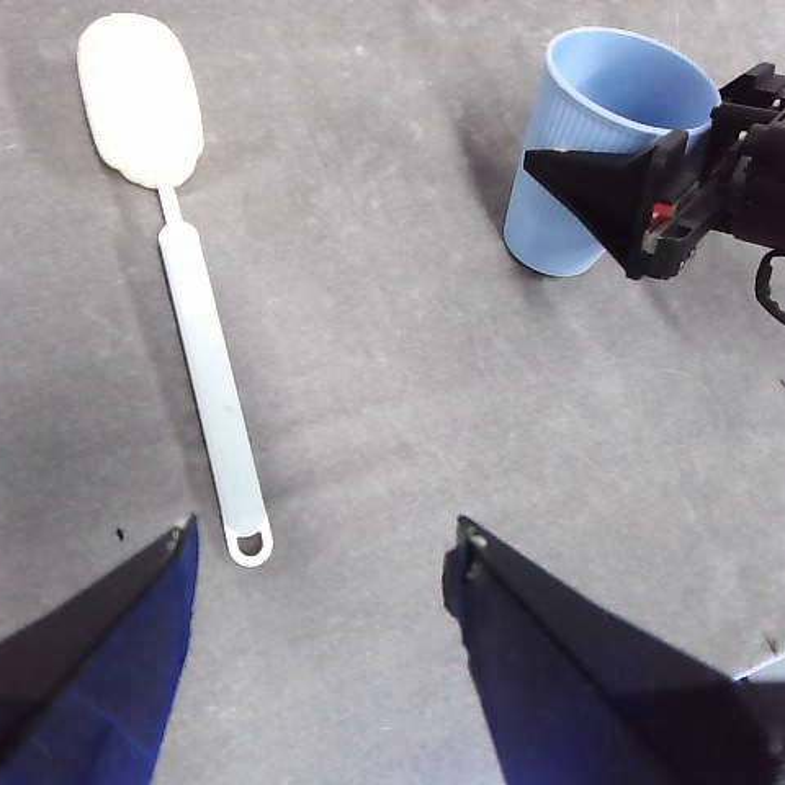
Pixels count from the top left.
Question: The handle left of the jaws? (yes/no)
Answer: Yes

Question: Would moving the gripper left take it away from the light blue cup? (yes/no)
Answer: Yes

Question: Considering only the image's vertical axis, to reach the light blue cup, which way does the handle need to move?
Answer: Up

